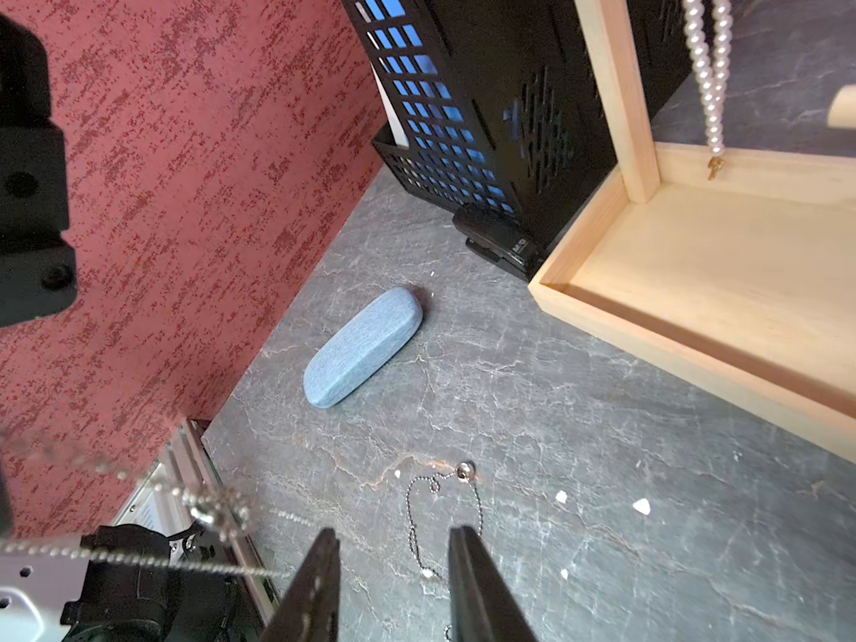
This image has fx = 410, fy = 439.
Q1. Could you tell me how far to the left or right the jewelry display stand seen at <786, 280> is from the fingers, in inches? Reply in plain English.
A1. The side offset from the fingertips to the jewelry display stand seen at <786, 280> works out to 10.0in to the right.

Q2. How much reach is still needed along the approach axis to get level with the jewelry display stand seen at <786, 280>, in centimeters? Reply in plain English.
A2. Projected onto the approach axis, the distance from the fingertips to the jewelry display stand seen at <786, 280> comes to 18.6cm.

